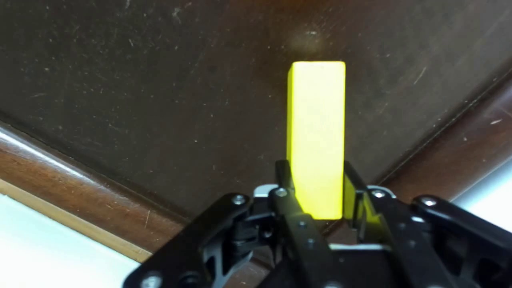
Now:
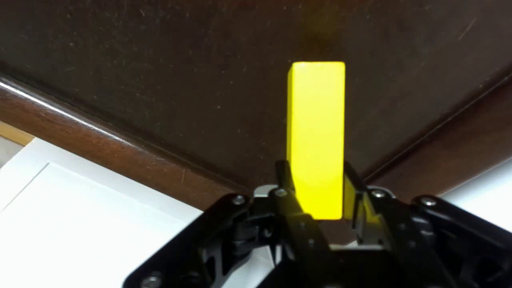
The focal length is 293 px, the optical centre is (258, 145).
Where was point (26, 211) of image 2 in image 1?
out of view
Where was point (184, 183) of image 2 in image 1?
[147, 225]
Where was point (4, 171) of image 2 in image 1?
out of view
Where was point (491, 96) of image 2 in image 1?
[444, 134]
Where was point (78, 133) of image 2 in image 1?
[32, 165]
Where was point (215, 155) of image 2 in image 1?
[184, 195]
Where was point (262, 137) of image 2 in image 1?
[237, 174]
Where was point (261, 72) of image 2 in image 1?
[242, 106]
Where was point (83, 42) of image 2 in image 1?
[60, 67]
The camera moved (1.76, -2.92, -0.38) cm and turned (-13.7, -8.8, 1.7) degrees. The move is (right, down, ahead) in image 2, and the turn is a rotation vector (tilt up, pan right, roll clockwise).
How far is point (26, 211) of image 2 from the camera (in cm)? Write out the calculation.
In image 1: out of view, so can't triangulate
Depth: about 113.6 cm
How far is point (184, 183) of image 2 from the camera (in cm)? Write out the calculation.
In image 1: (147, 225)
Lens distortion: small
Without the rotation = (147, 225) rotated by (13.7, 8.8, -1.7) degrees = (200, 153)
Parallax in y = 153 - 183 = -30 px
Pixels from centre = 153 - 145 = 8 px
Depth = (focal length * move down - pixels from centre * move ahead) / parallax = (293 * (-2.92) - 8 * (-0.38)) / (-30) = (-855.56 - (-3.04)) / (-30) = -852.52 / (-30) = 28.4 cm
